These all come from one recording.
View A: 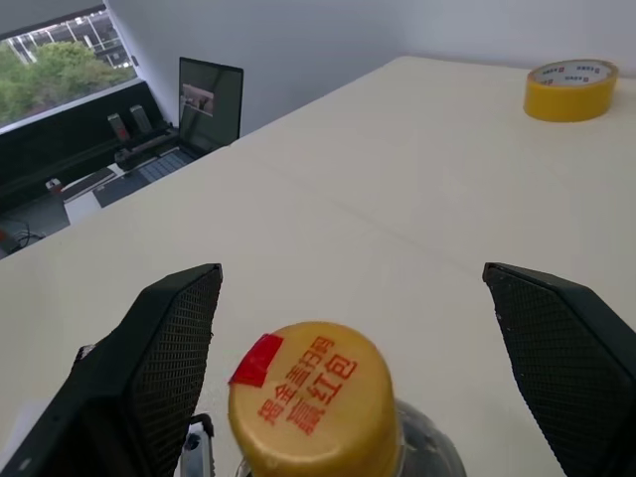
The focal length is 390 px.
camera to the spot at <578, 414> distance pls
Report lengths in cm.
7 cm
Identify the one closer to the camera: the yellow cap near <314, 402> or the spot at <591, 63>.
the yellow cap near <314, 402>
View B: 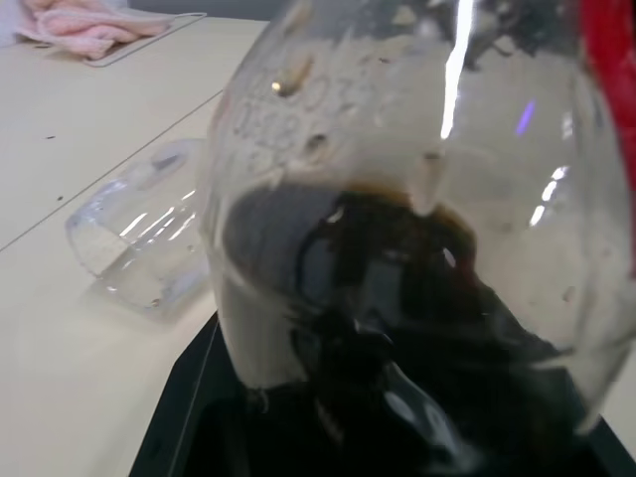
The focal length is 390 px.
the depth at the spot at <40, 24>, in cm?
55 cm
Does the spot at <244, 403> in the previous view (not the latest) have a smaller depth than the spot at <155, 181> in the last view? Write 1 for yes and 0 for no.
1
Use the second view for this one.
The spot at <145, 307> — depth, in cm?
19 cm
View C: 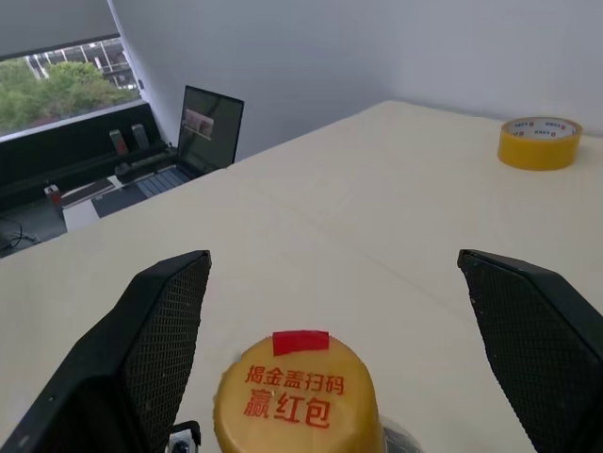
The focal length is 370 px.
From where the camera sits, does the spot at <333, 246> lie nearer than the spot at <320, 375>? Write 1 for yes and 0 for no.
0
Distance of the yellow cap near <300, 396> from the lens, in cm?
9 cm
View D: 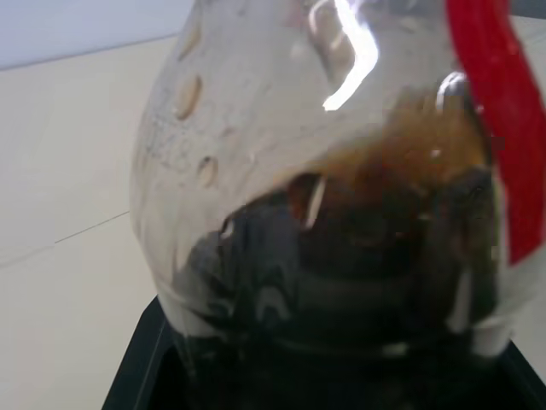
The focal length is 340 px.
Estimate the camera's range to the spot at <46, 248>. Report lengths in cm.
18 cm
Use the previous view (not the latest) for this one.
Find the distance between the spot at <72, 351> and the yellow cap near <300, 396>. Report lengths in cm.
5 cm
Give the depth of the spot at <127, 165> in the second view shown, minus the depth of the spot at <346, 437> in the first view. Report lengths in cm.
22 cm
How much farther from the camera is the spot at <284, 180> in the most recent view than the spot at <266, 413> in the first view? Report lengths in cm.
6 cm
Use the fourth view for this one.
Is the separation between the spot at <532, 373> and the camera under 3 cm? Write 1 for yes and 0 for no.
0
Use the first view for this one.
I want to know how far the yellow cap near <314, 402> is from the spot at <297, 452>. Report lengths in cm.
1 cm
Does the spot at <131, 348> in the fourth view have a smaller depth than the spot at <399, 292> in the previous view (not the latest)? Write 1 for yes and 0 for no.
1
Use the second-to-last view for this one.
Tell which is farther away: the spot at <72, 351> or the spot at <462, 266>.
the spot at <462, 266>
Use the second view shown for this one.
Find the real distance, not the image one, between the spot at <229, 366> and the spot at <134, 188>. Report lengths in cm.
21 cm
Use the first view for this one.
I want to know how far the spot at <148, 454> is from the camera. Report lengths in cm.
6 cm
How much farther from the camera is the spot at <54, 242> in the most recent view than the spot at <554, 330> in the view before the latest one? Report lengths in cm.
12 cm
